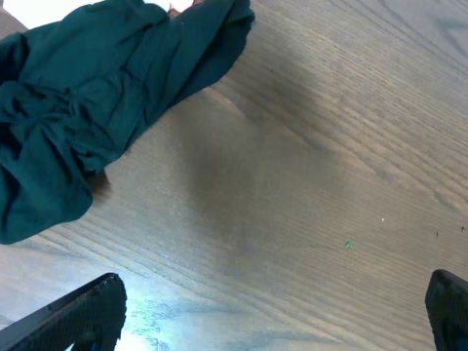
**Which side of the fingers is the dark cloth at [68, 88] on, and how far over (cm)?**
16.0 to the left

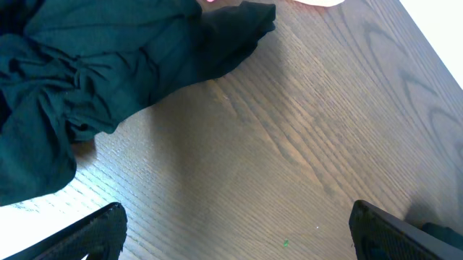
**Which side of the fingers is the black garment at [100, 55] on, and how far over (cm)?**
10.1 to the left

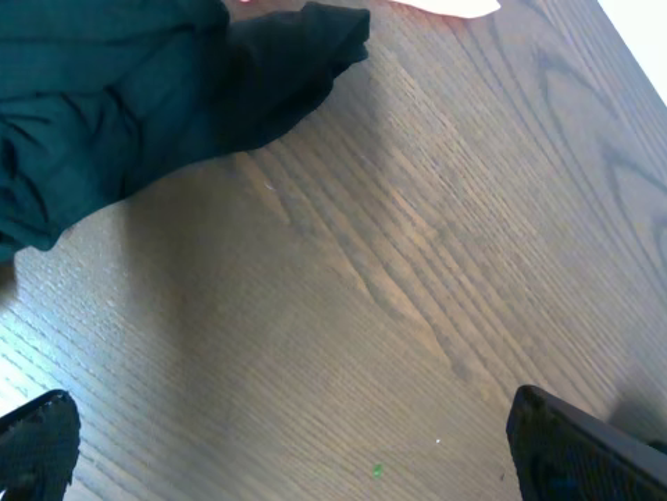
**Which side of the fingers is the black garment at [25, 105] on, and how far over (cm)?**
10.1 to the left

